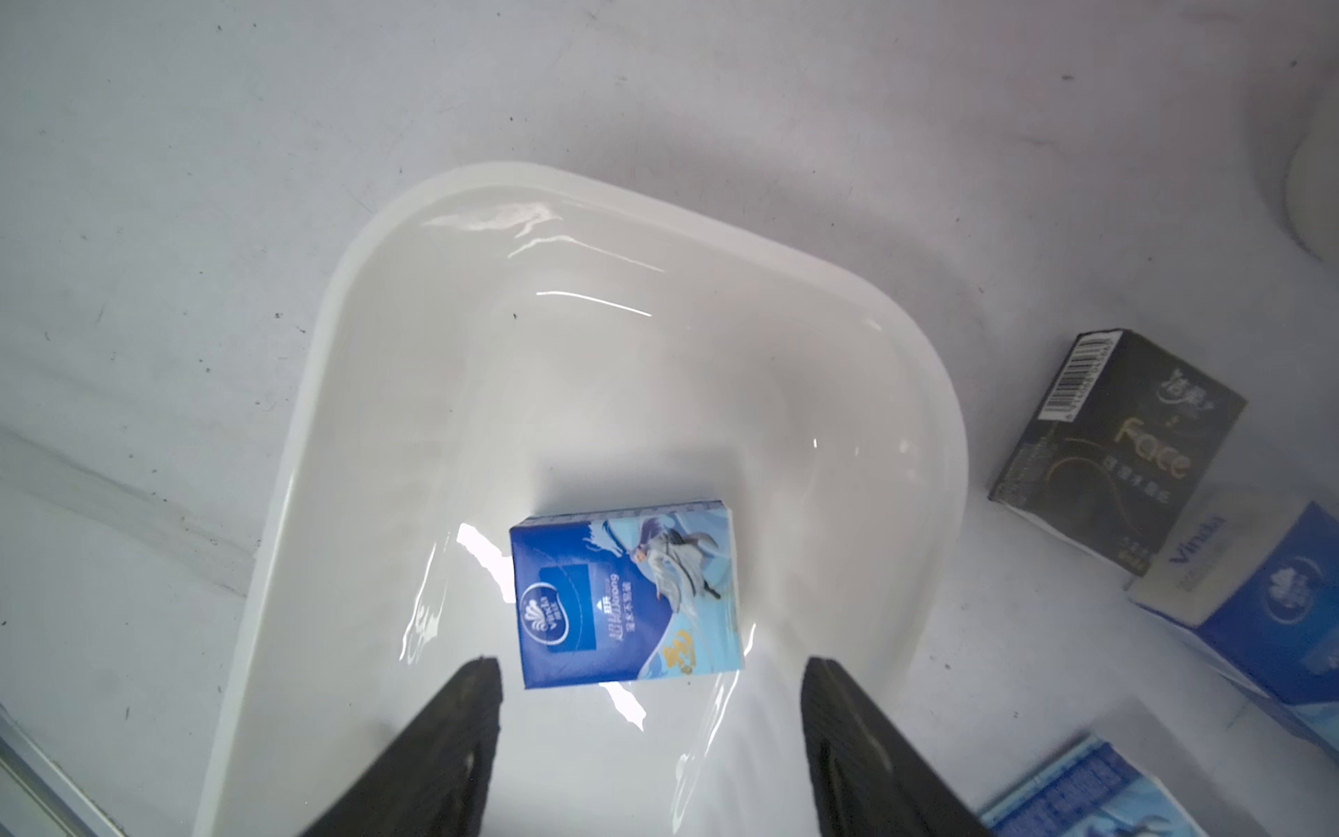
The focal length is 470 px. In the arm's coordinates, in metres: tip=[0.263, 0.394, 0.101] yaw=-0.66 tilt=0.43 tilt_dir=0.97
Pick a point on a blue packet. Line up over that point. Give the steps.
Blue packet: at (627, 593)
Going straight down, the gripper lands at: (660, 592)
Gap right in the image: about -0.010 m
Gap up in the image: about 0.000 m
Image right, in the arm's axes = (cos(yaw), sin(yaw)) = (cos(-0.66), sin(-0.66)) = (0.790, -0.613)
Image up, in the arm's axes = (-sin(yaw), cos(yaw)) = (0.613, 0.790)
Move = gap right * image right + gap up * image up = -0.010 * (0.790, -0.613) + 0.000 * (0.613, 0.790) = (-0.008, 0.006) m
Target = tip + move = (0.263, 0.394) + (-0.008, 0.006) = (0.255, 0.400) m
Distance to move = sqrt((-0.008)^2 + 0.006^2) = 0.010 m
Lined up to begin with (within 0.02 m)? 0.010 < 0.02, so yes
